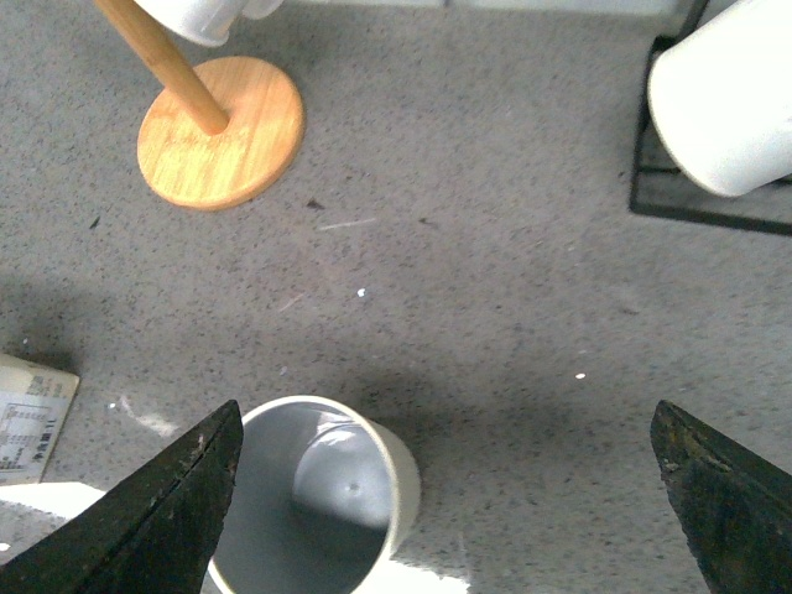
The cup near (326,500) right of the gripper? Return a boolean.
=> false
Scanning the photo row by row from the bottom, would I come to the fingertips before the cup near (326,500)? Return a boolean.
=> false
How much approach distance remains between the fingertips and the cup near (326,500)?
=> about 10.3 cm
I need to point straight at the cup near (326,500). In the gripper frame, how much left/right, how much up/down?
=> 4.7 cm to the left and 15.9 cm down
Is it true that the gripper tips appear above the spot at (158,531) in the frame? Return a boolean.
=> true
